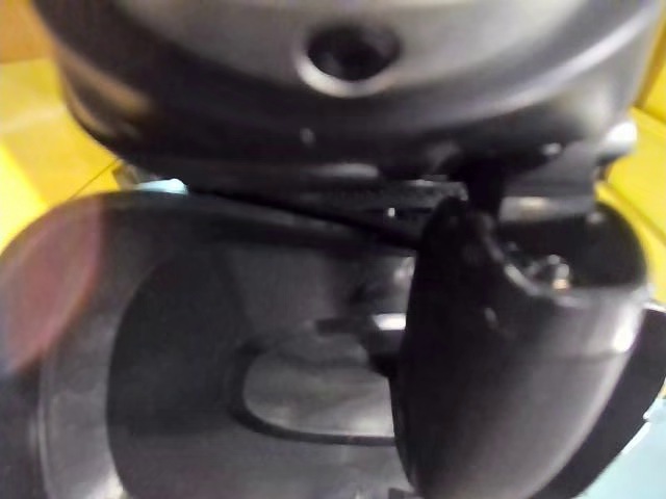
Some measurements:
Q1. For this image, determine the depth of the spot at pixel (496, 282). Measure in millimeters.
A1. 43

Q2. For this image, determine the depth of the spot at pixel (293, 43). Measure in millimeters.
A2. 34

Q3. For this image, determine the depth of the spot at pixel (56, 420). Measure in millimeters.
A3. 75

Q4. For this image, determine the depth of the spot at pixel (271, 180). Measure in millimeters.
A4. 49

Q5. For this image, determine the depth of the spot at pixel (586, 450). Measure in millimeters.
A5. 118

